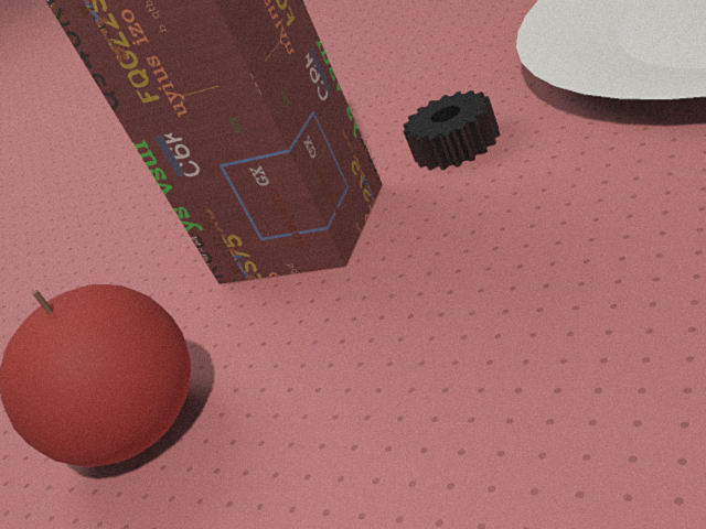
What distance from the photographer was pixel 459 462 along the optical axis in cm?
26.6

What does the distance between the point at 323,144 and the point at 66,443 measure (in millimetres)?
173

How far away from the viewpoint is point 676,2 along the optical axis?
46.5 centimetres

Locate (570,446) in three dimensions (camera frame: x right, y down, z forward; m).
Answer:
(0.068, 0.057, 0.254)

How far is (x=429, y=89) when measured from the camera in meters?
0.512

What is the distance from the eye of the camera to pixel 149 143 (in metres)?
0.371

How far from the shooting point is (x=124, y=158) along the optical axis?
0.633 metres

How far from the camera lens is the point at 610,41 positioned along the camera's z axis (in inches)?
17.93

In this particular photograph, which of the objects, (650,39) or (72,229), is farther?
(72,229)

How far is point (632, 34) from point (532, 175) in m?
0.131

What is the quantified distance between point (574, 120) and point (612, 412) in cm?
19.8

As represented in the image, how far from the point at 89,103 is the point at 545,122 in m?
0.531

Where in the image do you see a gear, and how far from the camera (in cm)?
[451, 130], 41.2 cm

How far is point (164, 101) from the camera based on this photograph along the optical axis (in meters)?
0.353

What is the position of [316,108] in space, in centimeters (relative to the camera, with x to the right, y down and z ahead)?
(-1.7, -7.3, 37.8)

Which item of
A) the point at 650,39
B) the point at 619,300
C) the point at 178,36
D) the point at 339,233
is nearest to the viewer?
the point at 619,300

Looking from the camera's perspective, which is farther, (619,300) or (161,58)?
(161,58)

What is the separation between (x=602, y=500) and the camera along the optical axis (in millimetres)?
235
